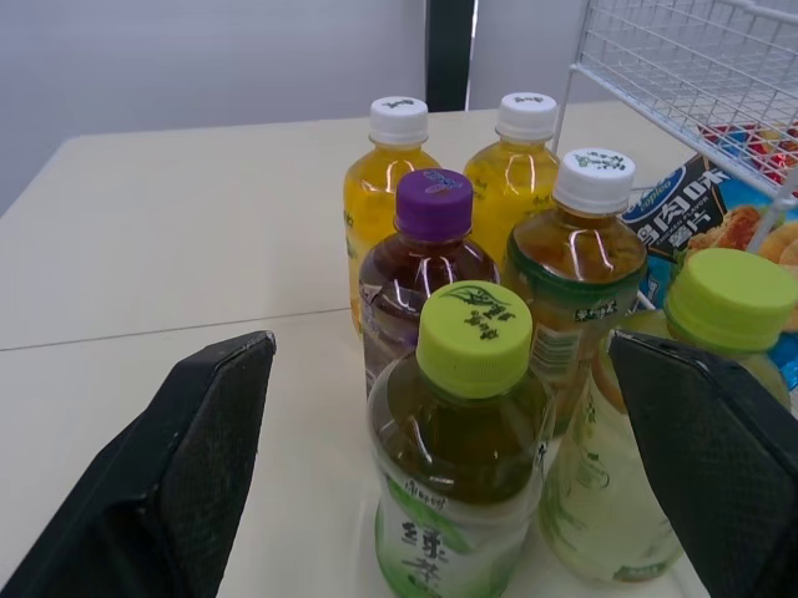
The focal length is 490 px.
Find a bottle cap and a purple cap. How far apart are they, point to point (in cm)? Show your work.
Bottle cap: at (475, 333), depth ≈ 12.6 cm
Purple cap: at (433, 196), depth ≈ 18.1 cm
Difference across the image ≈ 4.7 cm
Depth difference = 18.1 - 12.6 = 5.5 cm
Total distance = sqrt(difference across the image^2 + depth difference^2) = sqrt(4.7^2 + 5.5^2) = 7.2 cm
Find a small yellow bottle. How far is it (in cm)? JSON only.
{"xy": [511, 175], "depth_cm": 26.3}
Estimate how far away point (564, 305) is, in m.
0.211
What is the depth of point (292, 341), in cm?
33.6
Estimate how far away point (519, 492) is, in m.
0.150
